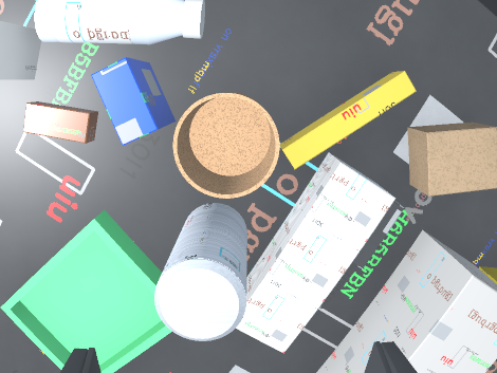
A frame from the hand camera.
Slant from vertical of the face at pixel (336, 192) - 90 degrees
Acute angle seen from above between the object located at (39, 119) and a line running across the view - 12 degrees
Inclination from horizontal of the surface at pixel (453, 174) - 0 degrees
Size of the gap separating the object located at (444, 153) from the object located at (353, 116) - 3 cm
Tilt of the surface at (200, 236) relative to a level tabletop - 90 degrees
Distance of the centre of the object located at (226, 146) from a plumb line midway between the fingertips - 4 cm
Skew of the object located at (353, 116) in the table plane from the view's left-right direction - 33 degrees
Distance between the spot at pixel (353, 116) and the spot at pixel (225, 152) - 10 cm
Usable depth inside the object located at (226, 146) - 6 cm
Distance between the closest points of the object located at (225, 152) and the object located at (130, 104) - 1 cm
